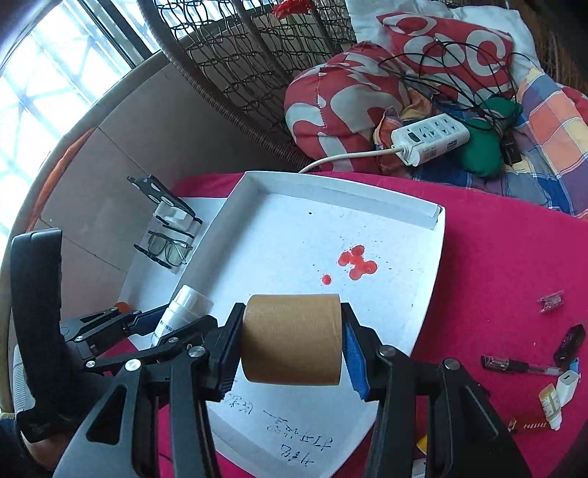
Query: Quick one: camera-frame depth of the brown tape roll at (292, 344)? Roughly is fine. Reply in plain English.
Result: I'd say 95 millimetres.
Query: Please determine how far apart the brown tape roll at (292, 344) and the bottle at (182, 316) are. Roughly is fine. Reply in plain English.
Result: Around 109 millimetres.
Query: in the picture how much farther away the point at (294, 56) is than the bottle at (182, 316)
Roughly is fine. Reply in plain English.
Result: Estimated 220 millimetres.
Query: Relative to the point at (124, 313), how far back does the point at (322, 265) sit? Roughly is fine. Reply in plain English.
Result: My estimate is 94 millimetres.
